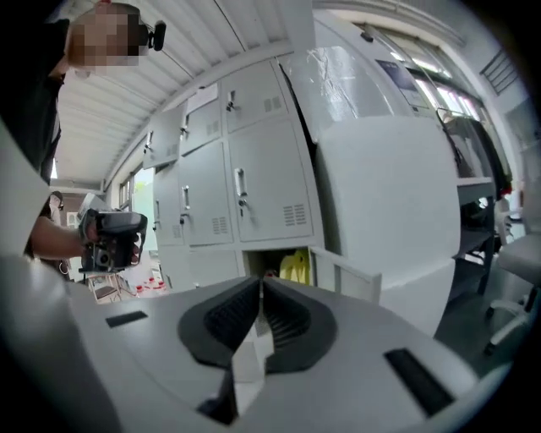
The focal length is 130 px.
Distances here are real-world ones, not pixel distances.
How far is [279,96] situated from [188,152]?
0.50 metres

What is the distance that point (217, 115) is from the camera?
49.9cm

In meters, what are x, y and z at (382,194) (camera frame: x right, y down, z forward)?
(0.324, -0.056, 0.282)

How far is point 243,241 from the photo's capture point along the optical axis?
464mm

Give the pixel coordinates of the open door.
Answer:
[352, 278]

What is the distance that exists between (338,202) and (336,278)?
19.8 cm

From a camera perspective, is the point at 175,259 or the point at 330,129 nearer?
the point at 330,129

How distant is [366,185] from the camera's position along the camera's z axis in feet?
0.97

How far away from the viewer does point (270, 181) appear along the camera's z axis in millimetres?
435

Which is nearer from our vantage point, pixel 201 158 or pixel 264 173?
pixel 264 173

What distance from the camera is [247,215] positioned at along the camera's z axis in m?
0.46

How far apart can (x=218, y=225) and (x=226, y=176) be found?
0.20 m

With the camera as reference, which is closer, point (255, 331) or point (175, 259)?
point (255, 331)

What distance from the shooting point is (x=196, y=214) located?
525mm

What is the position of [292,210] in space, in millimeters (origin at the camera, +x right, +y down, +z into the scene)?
(87, -16, 414)

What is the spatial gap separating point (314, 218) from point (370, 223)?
0.17 m

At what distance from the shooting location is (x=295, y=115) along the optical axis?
402mm

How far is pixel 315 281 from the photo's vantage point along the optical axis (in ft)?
1.28
